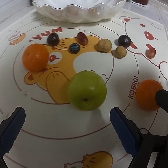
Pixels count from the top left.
What's the actual width across the blueberry at (x=74, y=48)?
Options: 3.1 inches | 1.6 inches | 0.8 inches | 6.0 inches
Answer: 0.8 inches
What does the green apple at (x=87, y=90) measure across?
Options: 1.8 inches | 3.1 inches | 5.2 inches | 1.1 inches
Answer: 1.8 inches
Looking at this photo, is the red grape at (x=82, y=38) or the green apple at (x=87, y=90) farther from where the picture was taken?
Options: the red grape | the green apple
Answer: the red grape
